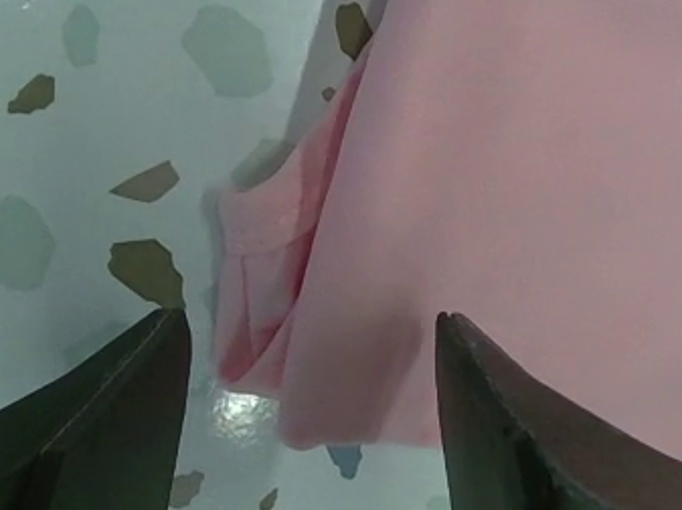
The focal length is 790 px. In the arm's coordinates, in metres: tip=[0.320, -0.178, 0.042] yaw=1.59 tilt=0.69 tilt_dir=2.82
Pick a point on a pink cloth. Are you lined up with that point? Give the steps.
Pink cloth: pixel (660, 130)
Where the gripper would land if lowered straight down: (296, 307)
Offset right in the image ≈ 0.081 m
Offset up in the image ≈ 0.034 m
Image right, in the arm's axes = (cos(yaw), sin(yaw)) = (cos(1.59), sin(1.59)) = (-0.019, 1.000)
Image up, in the arm's axes = (-sin(yaw), cos(yaw)) = (-1.000, -0.019)
Move = offset right × image right + offset up × image up = 0.081 × (-0.019, 1.000) + 0.034 × (-1.000, -0.019) = (-0.036, 0.080) m
Target = tip + move = (0.320, -0.178) + (-0.036, 0.080) = (0.284, -0.098) m
Length of the move = √((-0.036)² + 0.080²) = 0.088 m
Lined up (within 0.02 m)? 0.088 ≥ 0.02, so no
